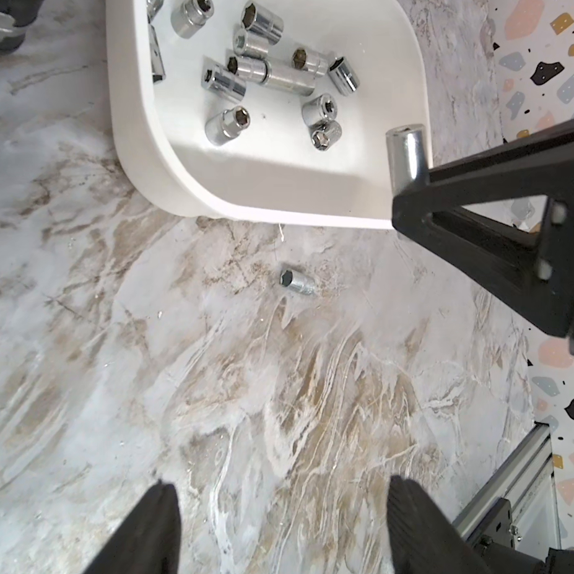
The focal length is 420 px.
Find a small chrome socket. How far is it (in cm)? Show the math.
Pixel: (228, 123)
Opposite edges: (207, 137), (249, 114)
Size in pixels = sqrt((249 - 207)^2 + (137 - 114)^2) = 48 px
True size ≈ 3.0 cm
Depth = focal length * true size / size in pixels = 420 * 3.0 / 48 = 26.2 cm
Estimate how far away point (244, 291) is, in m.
0.276
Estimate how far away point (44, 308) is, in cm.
19.6
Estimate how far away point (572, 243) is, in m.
0.138
